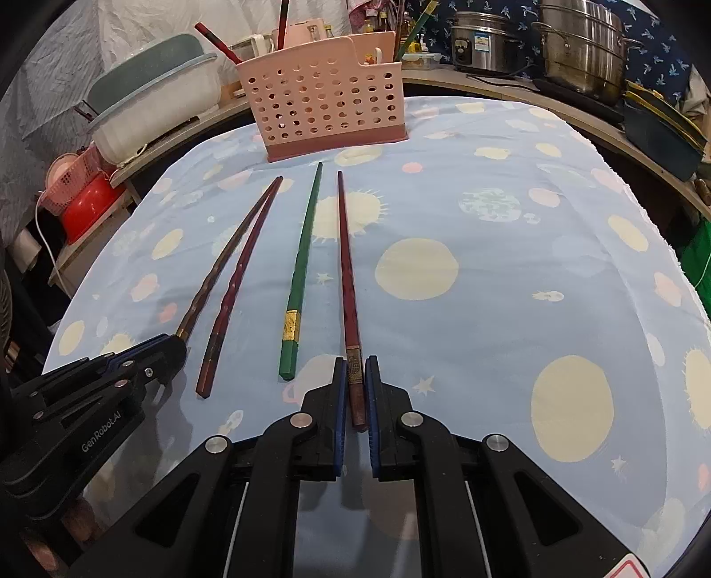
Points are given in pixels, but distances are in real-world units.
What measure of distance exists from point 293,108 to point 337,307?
0.257 m

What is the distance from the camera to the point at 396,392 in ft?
0.292

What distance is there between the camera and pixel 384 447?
0.065 meters

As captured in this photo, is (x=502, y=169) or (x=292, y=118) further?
(x=292, y=118)

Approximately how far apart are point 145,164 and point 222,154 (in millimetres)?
311

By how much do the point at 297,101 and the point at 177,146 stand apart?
46.1 centimetres

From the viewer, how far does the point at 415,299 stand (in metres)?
0.153

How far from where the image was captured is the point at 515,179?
0.681 feet

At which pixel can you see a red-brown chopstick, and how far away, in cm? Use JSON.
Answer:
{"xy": [345, 266], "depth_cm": 17.3}

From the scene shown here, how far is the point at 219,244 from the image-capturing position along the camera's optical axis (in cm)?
22.3

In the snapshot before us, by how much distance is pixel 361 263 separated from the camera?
17.7 cm

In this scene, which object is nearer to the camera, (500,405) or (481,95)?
(500,405)

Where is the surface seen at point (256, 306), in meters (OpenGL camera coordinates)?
(-0.065, -0.005, -0.169)

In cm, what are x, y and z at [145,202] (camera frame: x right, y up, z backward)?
(-38.2, 17.4, -36.4)

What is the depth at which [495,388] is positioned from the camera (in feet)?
0.367

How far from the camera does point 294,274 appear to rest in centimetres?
17.8

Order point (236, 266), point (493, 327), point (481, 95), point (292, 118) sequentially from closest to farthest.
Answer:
point (493, 327) → point (236, 266) → point (292, 118) → point (481, 95)

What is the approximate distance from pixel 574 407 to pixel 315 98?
1.160 ft

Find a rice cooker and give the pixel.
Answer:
(484, 40)
